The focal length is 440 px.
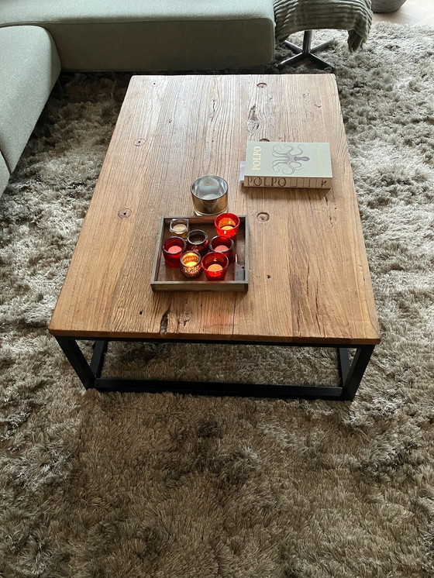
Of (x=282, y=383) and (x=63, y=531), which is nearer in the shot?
(x=63, y=531)

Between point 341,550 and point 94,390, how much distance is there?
0.77 metres

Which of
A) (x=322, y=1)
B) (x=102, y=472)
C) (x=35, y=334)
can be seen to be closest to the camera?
(x=102, y=472)

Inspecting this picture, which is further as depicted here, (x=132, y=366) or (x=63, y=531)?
(x=132, y=366)

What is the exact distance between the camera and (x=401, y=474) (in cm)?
113

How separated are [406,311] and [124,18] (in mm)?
1801

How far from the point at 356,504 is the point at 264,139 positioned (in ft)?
3.50

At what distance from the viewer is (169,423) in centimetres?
124

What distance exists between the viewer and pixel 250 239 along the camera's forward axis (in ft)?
3.74

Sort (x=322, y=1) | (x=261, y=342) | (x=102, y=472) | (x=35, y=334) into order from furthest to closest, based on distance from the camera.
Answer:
1. (x=322, y=1)
2. (x=35, y=334)
3. (x=102, y=472)
4. (x=261, y=342)

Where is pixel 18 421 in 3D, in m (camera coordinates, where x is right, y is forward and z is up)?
(-0.57, 1.26, -0.38)

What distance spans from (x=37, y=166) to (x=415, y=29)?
2336 millimetres

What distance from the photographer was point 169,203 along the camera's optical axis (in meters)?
1.23

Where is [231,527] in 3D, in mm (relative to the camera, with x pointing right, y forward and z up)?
(35, 1073, -580)

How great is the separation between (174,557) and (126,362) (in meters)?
0.56

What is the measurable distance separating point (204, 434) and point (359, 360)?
466 mm

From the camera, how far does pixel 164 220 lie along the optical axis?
1.15 meters

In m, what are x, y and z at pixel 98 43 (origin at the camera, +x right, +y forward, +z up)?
(-0.58, 2.14, 1.19)

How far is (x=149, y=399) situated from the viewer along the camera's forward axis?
1.29m

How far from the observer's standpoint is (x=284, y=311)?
100 centimetres

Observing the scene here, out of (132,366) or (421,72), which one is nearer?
(132,366)

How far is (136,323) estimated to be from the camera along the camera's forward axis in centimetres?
100

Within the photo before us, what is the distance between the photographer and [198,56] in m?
2.17
